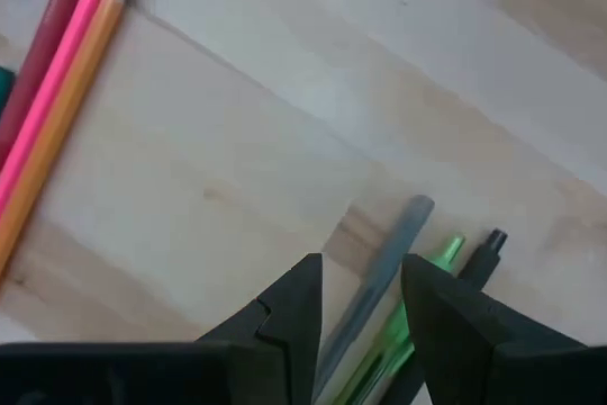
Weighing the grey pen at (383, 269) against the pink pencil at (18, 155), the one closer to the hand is the grey pen.
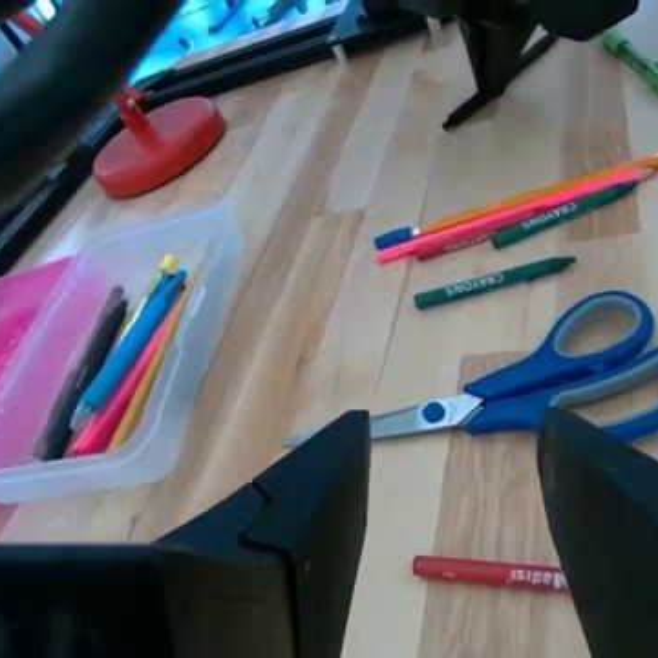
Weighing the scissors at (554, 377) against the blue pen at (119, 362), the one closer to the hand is the scissors.
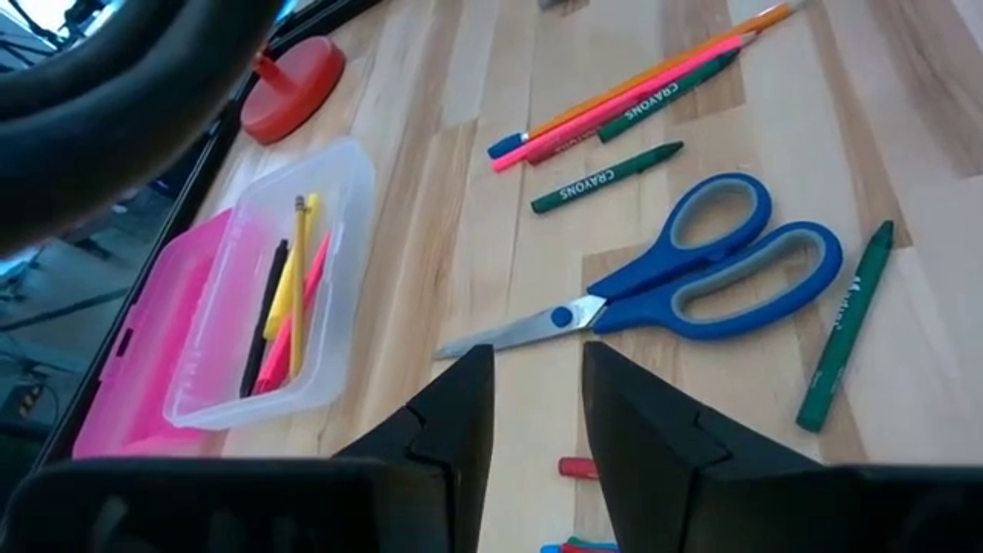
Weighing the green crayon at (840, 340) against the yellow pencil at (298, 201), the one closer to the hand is the green crayon.
